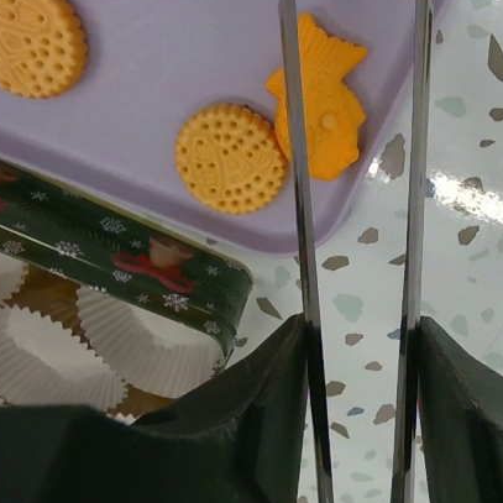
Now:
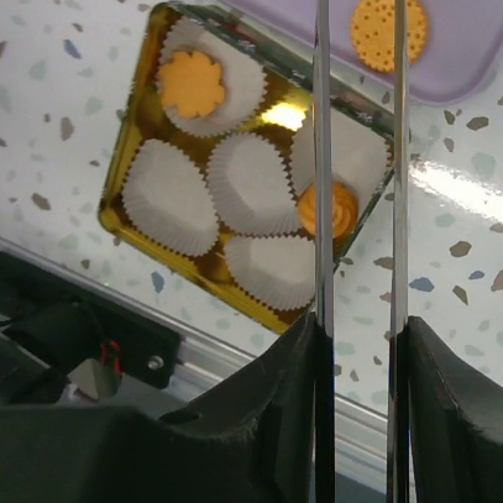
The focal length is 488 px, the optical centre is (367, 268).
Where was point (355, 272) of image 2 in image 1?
hidden
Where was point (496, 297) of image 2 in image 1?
[380, 429]
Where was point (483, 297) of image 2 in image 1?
[366, 430]
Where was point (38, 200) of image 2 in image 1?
out of view
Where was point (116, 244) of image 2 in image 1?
out of view
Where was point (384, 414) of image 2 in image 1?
out of view
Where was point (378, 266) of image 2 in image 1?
hidden
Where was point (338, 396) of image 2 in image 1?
out of view
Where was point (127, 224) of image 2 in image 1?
out of view
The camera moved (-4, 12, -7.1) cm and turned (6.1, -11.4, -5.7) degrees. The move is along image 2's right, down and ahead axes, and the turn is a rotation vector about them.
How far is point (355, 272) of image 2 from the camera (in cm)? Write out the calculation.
Same point in image 1: hidden, so can't triangulate
Depth ≈ 38.6 cm
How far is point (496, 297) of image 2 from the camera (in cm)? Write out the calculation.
Same point in image 1: (380, 429)
Lens distortion: small
Corrected for the turn = (380, 429) rotated by (-6.1, 11.4, 5.7) degrees = (462, 499)
Parallax in y = 499 − 297 = 202 px
Pixels from centre = 499 − 268 = 231 px
Depth = (focal length × move down − pixels from centre × move ahead) ÷ parallax = (488 × 12 − 231 × (-7.1)) ÷ 202 = (5856 − (-1640.1)) ÷ 202 = 7496.1 ÷ 202 = 37.1 cm
